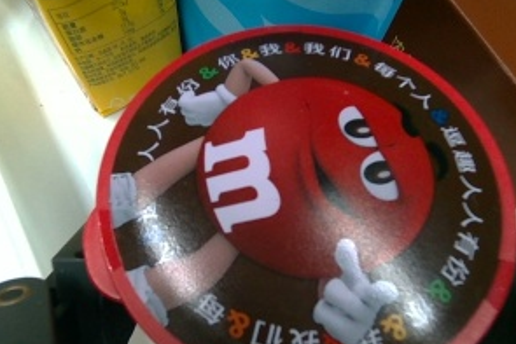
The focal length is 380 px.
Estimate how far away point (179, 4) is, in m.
0.13
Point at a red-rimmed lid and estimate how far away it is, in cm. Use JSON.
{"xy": [306, 261], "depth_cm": 4.8}
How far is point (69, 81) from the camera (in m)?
0.16
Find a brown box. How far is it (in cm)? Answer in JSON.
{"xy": [511, 32], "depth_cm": 11.3}
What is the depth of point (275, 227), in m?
0.05
